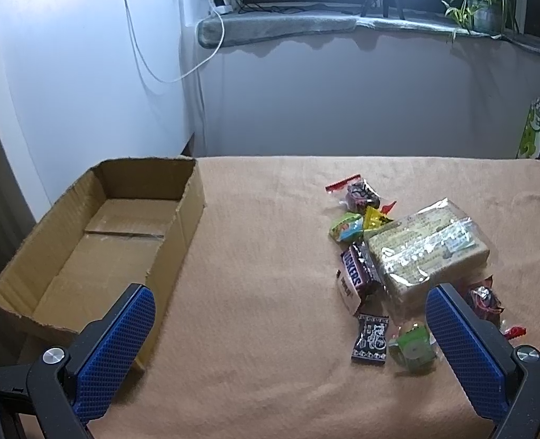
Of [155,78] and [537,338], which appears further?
[155,78]

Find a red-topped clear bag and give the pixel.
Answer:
(357, 193)

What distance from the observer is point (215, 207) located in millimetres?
423

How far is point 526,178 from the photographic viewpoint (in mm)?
433

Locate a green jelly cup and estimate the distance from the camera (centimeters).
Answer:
(413, 346), 22.8 centimeters

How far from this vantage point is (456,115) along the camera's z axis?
838 millimetres

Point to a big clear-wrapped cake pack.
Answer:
(428, 252)

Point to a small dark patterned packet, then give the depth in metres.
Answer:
(371, 338), 0.254 metres

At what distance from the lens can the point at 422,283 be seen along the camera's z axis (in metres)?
0.26

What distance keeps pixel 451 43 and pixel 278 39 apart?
1.613ft

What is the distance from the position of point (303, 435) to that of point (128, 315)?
182 millimetres

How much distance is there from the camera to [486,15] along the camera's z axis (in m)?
0.63

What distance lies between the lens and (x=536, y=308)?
24.7cm

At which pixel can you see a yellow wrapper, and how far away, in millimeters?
(375, 217), 355 millimeters

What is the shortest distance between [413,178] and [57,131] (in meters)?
0.51

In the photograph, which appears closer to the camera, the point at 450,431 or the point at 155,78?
the point at 450,431

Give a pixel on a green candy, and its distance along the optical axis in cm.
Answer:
[346, 227], 35.2 cm

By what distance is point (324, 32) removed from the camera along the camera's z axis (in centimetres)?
73.6

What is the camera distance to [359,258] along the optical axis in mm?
302

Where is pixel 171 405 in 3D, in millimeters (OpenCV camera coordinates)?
(-80, 149, 221)

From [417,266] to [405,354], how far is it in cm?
8.3

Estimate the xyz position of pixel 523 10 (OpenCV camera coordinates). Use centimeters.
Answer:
(140.2, -113.8, 109.3)

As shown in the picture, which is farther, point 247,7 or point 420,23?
point 247,7
